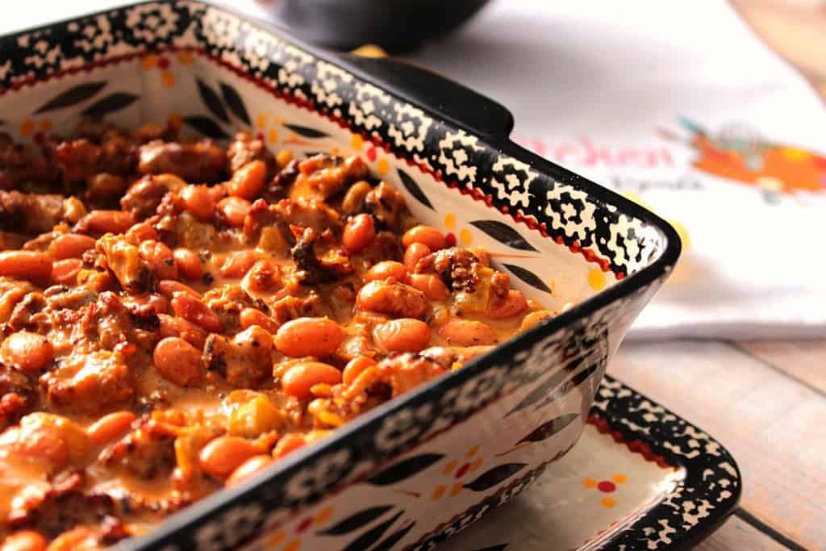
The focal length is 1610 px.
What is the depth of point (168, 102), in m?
0.478
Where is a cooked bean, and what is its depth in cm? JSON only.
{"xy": [392, 299], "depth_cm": 38.9}
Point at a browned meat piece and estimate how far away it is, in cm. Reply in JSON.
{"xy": [62, 510], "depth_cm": 32.9}
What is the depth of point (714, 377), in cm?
46.7
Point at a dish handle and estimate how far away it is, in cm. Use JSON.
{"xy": [433, 93], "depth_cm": 41.8}
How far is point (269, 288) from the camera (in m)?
0.405
